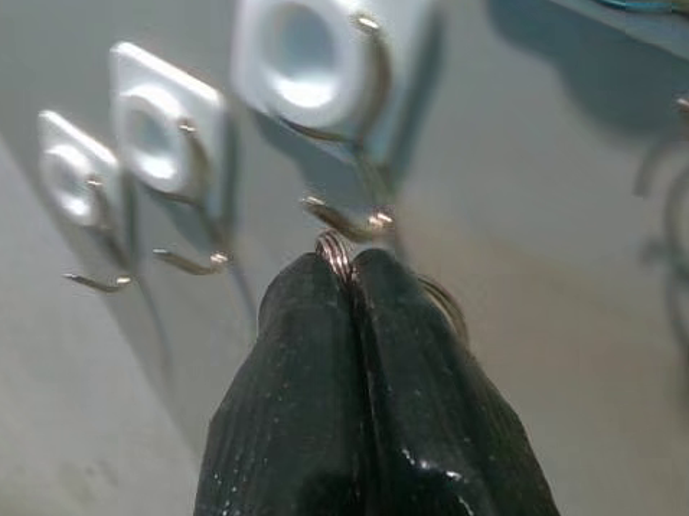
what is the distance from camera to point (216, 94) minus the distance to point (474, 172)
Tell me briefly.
From the viewpoint, point (216, 94) is farther than point (474, 172) by approximately 1.1 in.
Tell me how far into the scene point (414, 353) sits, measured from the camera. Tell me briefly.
Point (414, 353) sits 2.8 in from the camera.
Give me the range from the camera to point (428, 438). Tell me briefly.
From the lens, point (428, 438) is about 2.4 in away.
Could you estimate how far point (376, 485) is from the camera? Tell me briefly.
Point (376, 485) sits 2.5 in from the camera.
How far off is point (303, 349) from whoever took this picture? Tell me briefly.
From the viewpoint of this photo, point (303, 349) is 2.8 in away.
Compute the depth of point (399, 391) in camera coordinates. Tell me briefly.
Relative to the camera, point (399, 391) sits at a depth of 2.6 in.
